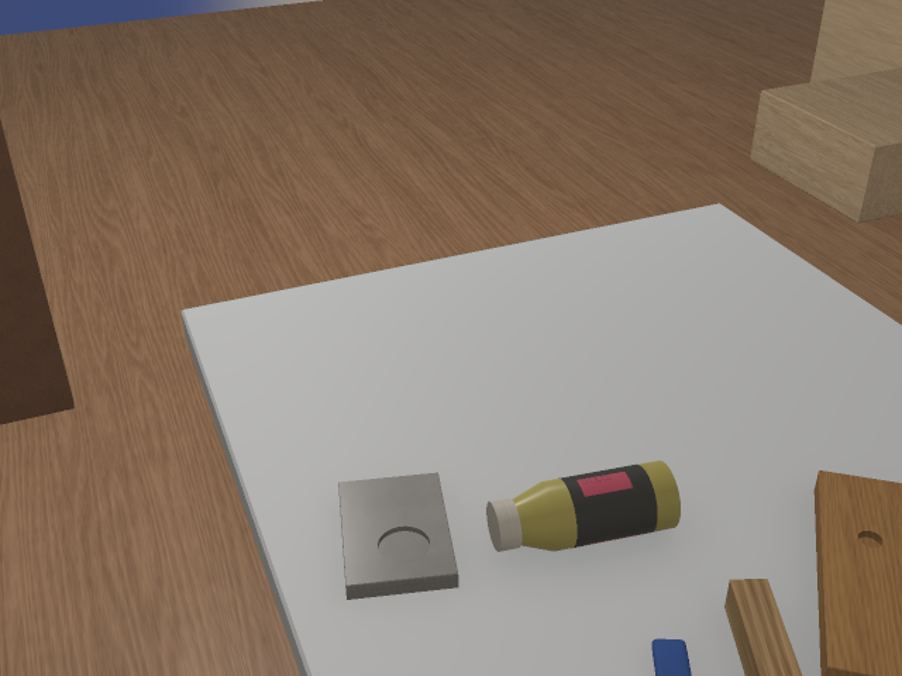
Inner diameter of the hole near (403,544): 3.1 cm
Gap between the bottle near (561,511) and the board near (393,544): 2.3 cm
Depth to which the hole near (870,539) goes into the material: 0.5 cm
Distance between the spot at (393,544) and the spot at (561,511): 10.3 cm
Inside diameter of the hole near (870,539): 1.4 cm
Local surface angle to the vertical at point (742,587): 89°
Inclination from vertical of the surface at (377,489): 90°
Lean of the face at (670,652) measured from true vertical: 90°
